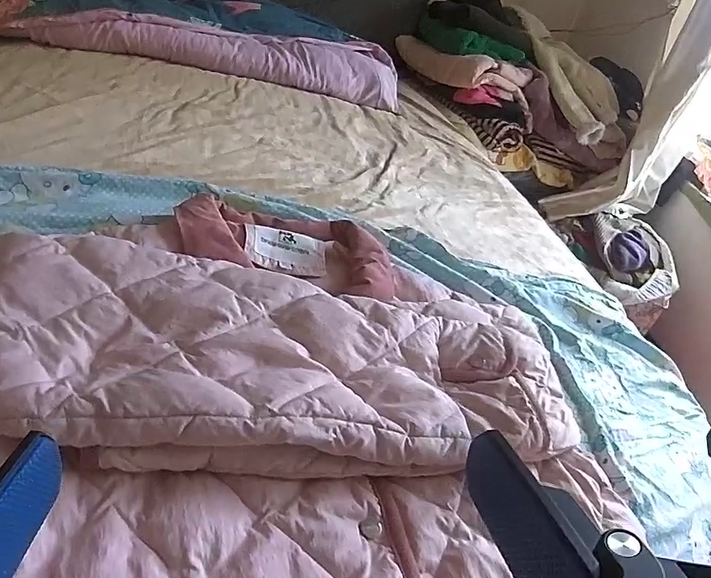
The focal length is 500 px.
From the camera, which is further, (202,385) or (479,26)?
(479,26)

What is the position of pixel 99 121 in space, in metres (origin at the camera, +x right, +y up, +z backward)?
(-0.381, 0.262, -0.659)

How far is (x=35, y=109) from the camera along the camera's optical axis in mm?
626

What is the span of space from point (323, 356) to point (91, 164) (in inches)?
16.65

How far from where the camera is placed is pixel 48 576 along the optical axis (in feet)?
0.595

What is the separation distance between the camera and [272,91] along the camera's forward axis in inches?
42.76

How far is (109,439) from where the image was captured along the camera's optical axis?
0.778ft

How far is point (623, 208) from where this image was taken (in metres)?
1.719

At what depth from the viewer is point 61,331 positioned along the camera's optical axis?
0.273 m

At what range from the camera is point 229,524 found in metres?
0.255

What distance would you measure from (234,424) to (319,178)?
1.869 ft

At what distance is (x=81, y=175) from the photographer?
1.597 ft

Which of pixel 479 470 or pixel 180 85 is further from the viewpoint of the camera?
pixel 180 85

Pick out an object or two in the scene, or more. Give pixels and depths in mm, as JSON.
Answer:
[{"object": "bed", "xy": [140, 127], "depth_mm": 691}, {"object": "jacket", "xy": [229, 434], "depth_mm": 260}]

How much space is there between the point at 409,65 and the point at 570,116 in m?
0.659

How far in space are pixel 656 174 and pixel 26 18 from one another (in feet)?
7.073

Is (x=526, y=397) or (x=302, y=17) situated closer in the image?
(x=526, y=397)

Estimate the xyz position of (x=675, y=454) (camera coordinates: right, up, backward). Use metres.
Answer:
(0.452, -0.216, -0.557)
